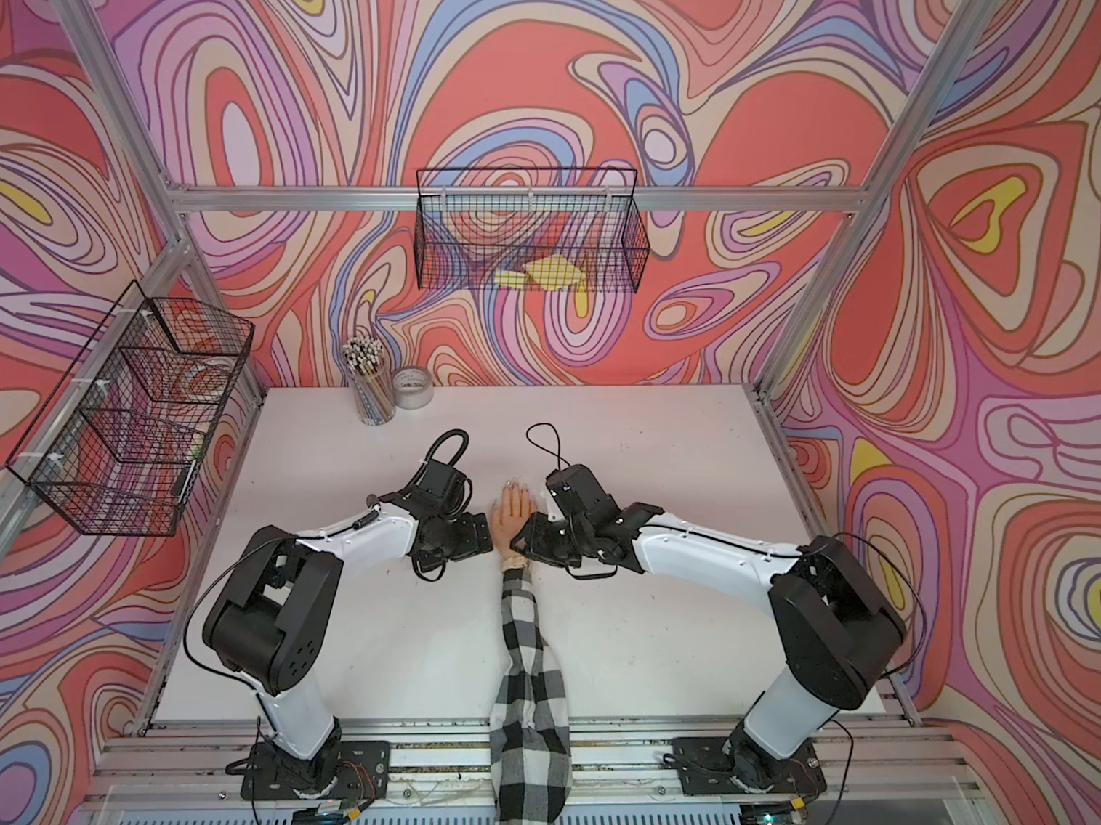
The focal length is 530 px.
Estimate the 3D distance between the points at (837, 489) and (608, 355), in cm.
52.5
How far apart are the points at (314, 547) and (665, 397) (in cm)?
94.8
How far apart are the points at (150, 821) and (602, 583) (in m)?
0.732
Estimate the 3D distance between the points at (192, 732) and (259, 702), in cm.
39.7
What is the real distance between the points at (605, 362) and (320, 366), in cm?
65.4
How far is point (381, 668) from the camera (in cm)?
84.3
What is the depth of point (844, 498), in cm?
100.9
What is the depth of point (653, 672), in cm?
85.0
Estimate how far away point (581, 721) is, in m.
0.819
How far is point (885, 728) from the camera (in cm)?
81.6
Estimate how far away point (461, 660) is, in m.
0.848
